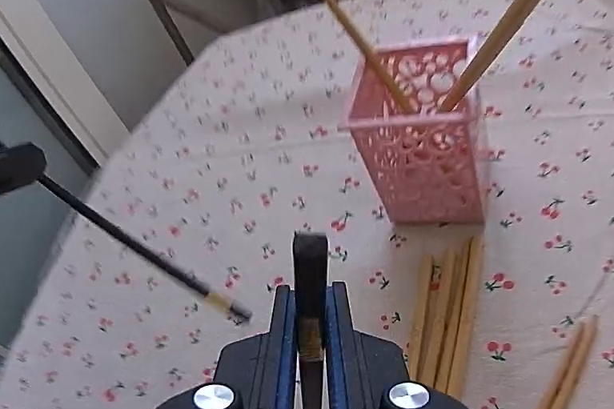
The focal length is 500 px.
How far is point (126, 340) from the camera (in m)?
0.353
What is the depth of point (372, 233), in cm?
34.5
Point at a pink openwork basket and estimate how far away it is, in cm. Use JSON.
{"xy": [428, 160], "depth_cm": 28.2}
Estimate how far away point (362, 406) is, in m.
0.077
